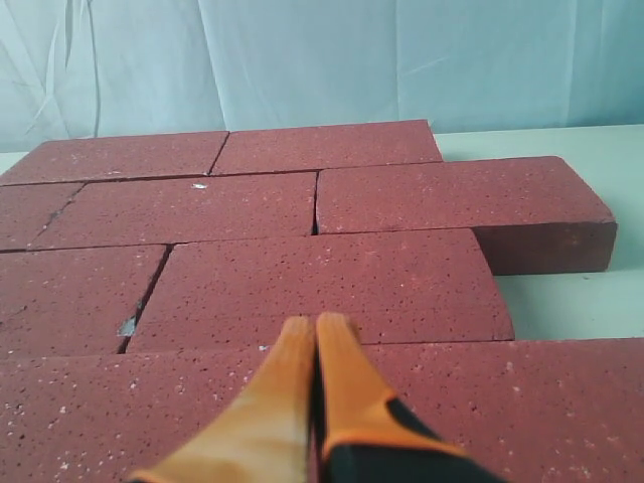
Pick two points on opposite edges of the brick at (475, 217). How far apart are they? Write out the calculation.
Actual size ~ 23.2 cm
Endpoints: (318, 223), (610, 212)
Apparent size = sqrt((610 - 318)**2 + (223 - 212)**2) = 292 px
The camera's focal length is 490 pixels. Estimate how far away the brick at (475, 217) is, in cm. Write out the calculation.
Distance = focal length * actual size / apparent size = 490 * 23.2 / 292 = 38.9 cm
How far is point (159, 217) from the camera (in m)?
0.445
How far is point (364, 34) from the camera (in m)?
0.640
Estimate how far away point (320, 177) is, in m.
0.487
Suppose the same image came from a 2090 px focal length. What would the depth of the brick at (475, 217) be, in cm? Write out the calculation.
Distance = focal length * actual size / apparent size = 2090 * 23.2 / 292 = 166.1 cm
